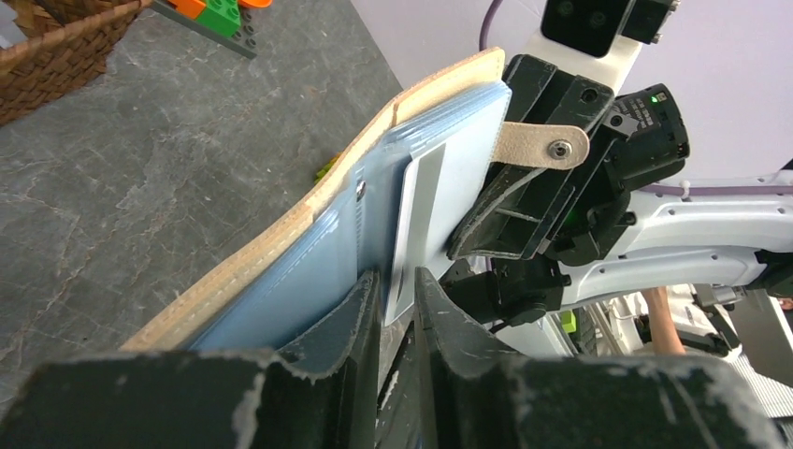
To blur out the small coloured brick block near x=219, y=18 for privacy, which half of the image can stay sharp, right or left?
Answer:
right
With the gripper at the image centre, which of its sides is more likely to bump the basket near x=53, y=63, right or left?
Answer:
left
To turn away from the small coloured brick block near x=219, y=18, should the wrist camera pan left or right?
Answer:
right
